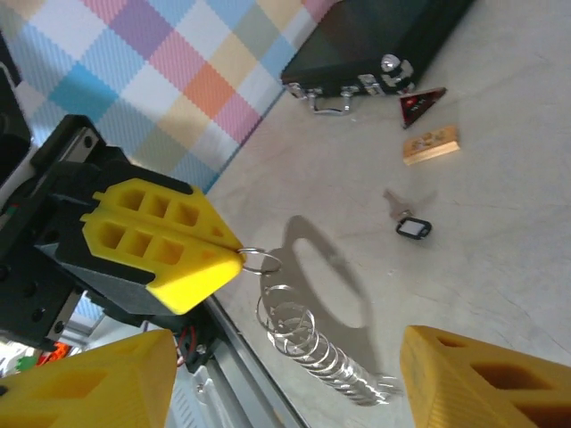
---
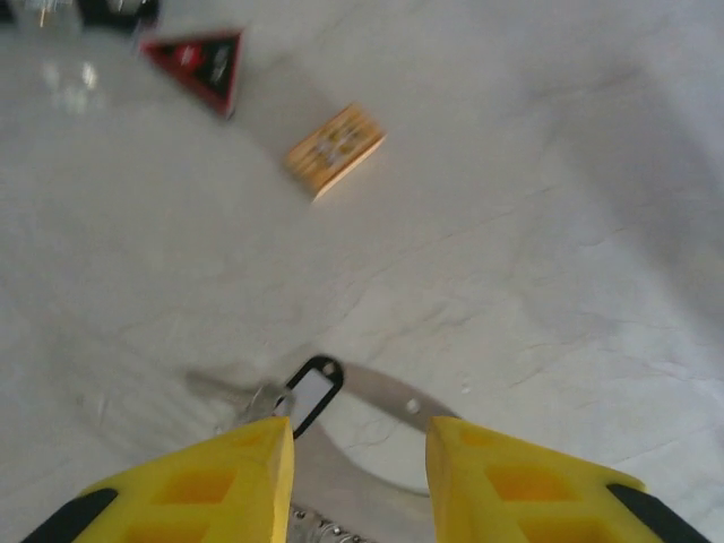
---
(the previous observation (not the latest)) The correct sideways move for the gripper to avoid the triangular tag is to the left.
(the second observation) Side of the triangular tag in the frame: left.
